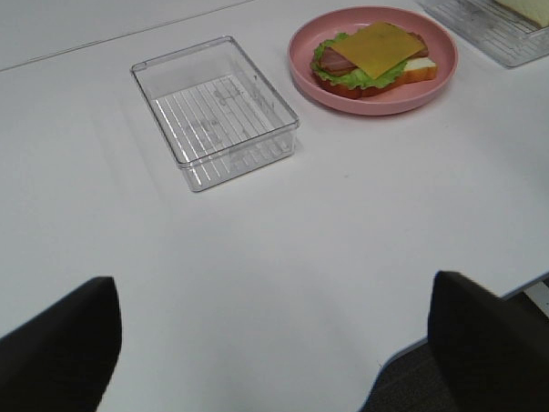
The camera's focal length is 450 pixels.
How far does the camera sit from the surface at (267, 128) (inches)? About 20.6 in from the camera.
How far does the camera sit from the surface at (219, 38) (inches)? About 21.7 in from the camera.
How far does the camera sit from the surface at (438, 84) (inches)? About 21.2 in from the camera.
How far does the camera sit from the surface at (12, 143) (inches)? About 20.8 in from the camera.
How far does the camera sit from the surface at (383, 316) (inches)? About 14.8 in from the camera.
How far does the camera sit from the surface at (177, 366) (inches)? About 14.1 in from the camera.
